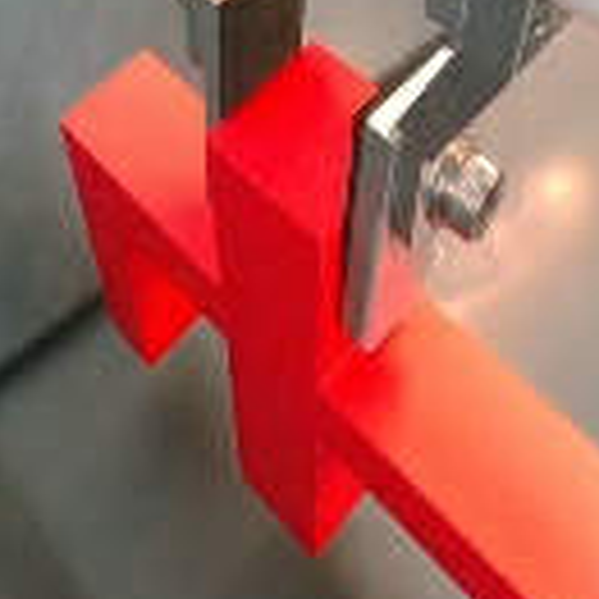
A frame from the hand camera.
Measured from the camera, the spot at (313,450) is 0.171 meters away.
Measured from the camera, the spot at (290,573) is 0.221 meters away.
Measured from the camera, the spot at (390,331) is 0.160 meters away.
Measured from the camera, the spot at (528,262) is 0.287 meters away.
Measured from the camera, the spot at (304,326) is 0.146 meters away.
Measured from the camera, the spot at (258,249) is 0.146 meters away.
